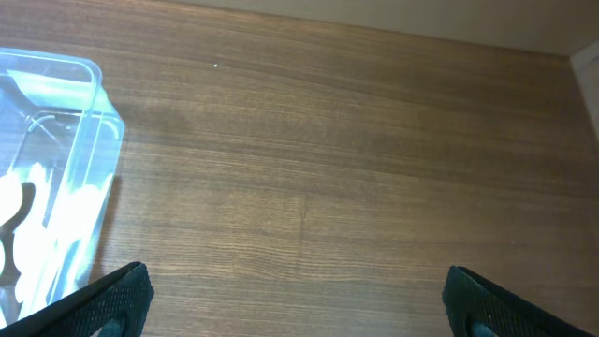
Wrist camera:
### Camera distance of the spot at (125,288)?
8.2 centimetres

### i need the depth for the spot at (318,126)
42.0 centimetres

### Which is the more faraway one, the spot at (491,123) or the spot at (81,88)?
the spot at (491,123)

### please estimate depth for the spot at (513,307)
6.7 centimetres

### How do the spot at (291,151) and the spot at (556,118) compare, which is closer to the camera?
the spot at (291,151)

